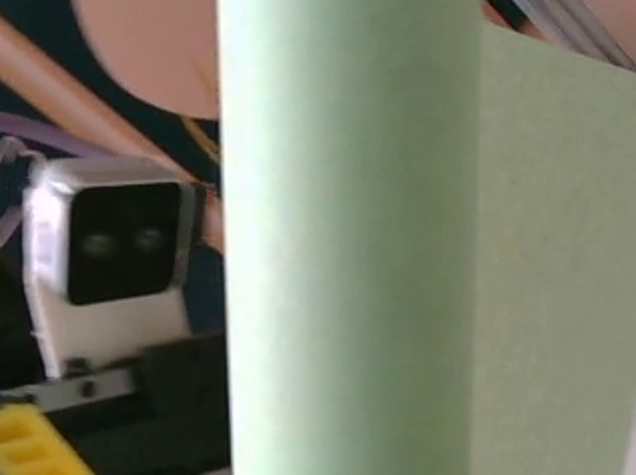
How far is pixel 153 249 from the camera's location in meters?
0.27

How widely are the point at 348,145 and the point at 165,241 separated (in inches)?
8.87

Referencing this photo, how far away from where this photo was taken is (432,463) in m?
0.05

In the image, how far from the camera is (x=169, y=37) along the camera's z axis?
0.81m

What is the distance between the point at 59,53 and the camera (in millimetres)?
766

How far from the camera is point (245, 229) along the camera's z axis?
5.1 cm

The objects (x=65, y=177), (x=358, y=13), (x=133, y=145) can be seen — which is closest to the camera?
(x=358, y=13)

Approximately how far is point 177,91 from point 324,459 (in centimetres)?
79.8

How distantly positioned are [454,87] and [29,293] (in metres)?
0.30

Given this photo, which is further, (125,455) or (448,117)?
(125,455)

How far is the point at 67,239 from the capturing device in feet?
0.81

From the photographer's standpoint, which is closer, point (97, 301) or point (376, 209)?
point (376, 209)

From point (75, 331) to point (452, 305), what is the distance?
23.6 centimetres

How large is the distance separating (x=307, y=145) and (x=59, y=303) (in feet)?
0.76

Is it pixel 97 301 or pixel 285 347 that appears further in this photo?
pixel 97 301

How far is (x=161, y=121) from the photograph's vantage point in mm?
813

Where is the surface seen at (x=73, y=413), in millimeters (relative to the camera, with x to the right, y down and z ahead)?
(-82, 59, 263)

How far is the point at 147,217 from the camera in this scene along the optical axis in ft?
0.85

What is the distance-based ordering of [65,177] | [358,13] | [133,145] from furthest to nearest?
[133,145], [65,177], [358,13]

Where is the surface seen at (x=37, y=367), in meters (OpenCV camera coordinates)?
(-0.113, 0.052, 0.316)

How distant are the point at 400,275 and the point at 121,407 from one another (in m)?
0.24

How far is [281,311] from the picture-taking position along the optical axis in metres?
0.05

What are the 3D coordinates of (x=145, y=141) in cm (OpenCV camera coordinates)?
(-17.1, -9.4, 80.7)
